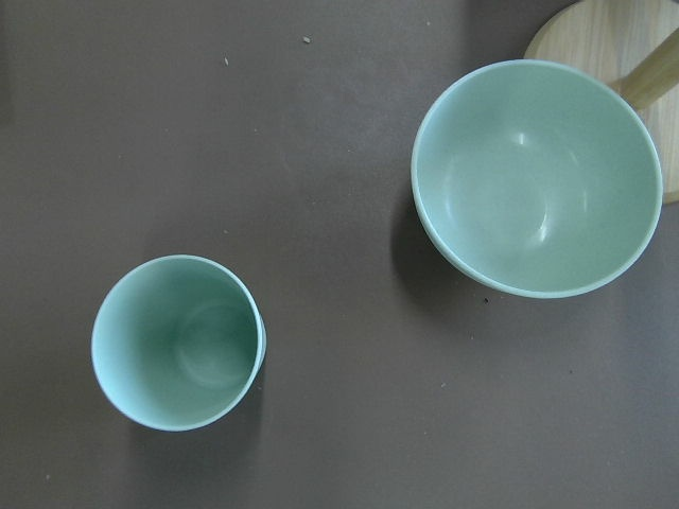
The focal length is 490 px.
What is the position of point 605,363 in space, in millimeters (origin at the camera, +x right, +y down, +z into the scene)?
(162, 68, 301)

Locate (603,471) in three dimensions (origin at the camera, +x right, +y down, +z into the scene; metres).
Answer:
(0.155, 0.129, 0.289)

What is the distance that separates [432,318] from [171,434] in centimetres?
17.2

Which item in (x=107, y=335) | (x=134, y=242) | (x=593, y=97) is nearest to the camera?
(x=107, y=335)

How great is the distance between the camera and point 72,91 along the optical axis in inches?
13.04

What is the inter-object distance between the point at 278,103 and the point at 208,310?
0.14m

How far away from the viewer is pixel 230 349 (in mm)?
300

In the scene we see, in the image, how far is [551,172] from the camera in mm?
311

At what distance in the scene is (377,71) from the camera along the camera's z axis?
0.34 meters

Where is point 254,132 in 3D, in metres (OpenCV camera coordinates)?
(-0.058, -0.081, 0.327)

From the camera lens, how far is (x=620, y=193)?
0.28 metres

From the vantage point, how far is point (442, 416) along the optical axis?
0.964 feet

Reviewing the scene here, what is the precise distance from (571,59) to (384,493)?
301 millimetres

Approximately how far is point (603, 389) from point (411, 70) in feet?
0.79

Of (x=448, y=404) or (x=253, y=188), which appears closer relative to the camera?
(x=448, y=404)

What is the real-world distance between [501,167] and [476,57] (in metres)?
0.08

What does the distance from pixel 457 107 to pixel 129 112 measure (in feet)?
0.70

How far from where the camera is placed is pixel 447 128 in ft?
0.95

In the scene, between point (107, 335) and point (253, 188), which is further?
point (253, 188)

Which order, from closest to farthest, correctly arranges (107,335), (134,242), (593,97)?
(107,335) → (593,97) → (134,242)

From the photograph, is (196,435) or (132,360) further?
(196,435)

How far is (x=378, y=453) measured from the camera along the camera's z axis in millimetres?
290

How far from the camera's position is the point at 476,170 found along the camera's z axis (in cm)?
31.5
